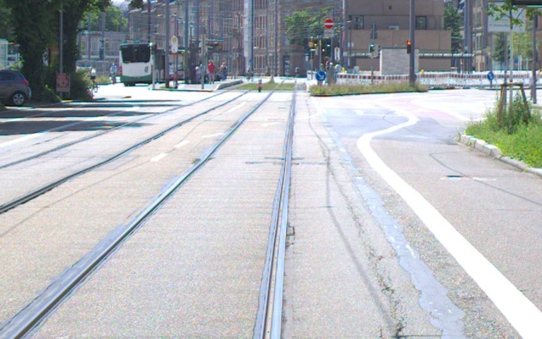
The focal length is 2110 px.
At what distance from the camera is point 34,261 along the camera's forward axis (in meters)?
17.0

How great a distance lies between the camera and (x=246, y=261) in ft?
56.5

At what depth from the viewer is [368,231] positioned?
66.1ft

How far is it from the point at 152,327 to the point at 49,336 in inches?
24.7

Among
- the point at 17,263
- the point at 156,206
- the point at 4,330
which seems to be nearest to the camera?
the point at 4,330

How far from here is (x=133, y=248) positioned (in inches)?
732

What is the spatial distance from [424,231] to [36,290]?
6107 millimetres

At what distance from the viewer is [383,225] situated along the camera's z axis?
2094 cm

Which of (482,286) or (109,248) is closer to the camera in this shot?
(482,286)

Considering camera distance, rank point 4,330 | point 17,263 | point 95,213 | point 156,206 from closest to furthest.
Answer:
point 4,330 < point 17,263 < point 95,213 < point 156,206

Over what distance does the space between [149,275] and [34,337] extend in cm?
364

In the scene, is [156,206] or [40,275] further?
[156,206]

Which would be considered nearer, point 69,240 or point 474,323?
point 474,323

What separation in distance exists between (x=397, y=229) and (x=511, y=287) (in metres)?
5.23

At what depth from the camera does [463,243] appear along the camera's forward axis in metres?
18.7

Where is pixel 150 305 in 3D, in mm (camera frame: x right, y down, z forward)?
(-793, 890, 13962)

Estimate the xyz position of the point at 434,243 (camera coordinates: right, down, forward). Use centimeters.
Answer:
(144, 64, 1853)

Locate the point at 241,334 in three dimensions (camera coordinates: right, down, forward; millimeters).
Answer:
(-172, 962, 12412)

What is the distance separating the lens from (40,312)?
13584 mm

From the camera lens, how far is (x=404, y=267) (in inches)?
650

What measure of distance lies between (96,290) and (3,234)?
477 cm

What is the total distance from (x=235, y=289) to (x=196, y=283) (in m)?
0.41

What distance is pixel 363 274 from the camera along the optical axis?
15926 millimetres
